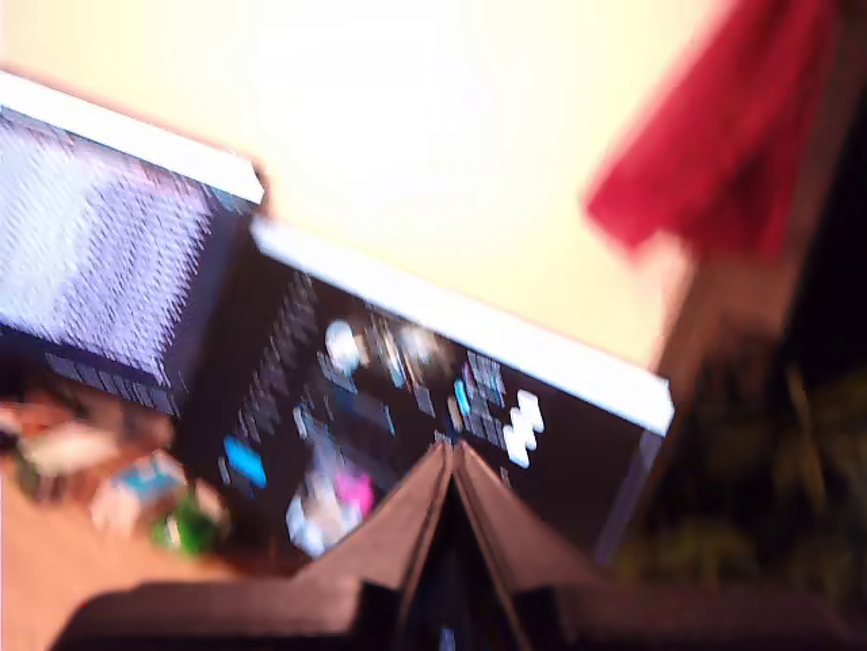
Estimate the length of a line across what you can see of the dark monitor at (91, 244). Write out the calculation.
True size ≈ 36.6 cm
Edge pixels: (47, 367), (136, 121)
Size in pixels = √((136 − 47)² + (367 − 121)²) = 262 px
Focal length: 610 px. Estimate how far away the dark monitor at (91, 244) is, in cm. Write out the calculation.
Distance from the camera = focal length × true size / size in pixels = 610 × 36.6 / 262 = 85.2 cm
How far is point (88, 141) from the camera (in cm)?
82.3
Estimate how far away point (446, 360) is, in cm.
64.5
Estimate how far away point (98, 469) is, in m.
0.824
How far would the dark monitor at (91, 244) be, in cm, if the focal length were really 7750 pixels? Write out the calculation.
Distance from the camera = focal length × true size / size in pixels = 7750 × 36.6 / 262 = 1082.6 cm
